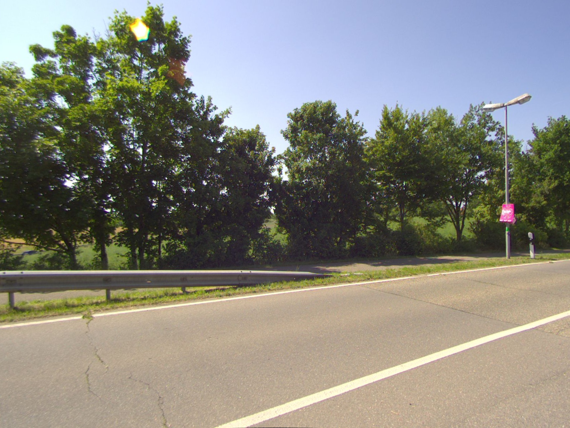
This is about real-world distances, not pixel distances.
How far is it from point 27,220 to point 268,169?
8.48 m

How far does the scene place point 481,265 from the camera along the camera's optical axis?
1127cm

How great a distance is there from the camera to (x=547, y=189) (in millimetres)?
26930

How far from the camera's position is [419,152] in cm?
2014

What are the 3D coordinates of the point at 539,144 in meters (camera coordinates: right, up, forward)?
(20.77, 5.41, 29.14)

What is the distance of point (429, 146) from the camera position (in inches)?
925

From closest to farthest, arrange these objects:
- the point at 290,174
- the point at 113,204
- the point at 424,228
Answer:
the point at 113,204 < the point at 290,174 < the point at 424,228

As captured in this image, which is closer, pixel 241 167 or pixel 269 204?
pixel 241 167

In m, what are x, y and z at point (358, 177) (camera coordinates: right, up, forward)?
(4.03, 1.93, 19.50)

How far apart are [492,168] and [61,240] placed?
24.7 m

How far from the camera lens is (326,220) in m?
17.5

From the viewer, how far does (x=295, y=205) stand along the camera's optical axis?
52.1 feet

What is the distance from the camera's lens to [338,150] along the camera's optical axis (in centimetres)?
1612

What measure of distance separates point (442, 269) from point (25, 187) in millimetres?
12582

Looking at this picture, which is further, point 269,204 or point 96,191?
point 269,204

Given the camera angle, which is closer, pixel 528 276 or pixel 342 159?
pixel 528 276

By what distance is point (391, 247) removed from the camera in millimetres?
18726

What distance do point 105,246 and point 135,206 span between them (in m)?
1.98

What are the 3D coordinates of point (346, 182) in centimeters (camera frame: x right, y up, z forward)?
(292, 143, 1678)

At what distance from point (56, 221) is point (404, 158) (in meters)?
16.8

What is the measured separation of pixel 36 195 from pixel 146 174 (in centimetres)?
358

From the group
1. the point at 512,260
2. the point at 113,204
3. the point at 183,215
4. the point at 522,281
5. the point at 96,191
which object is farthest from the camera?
the point at 183,215

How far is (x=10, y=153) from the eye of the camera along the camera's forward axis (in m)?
11.3
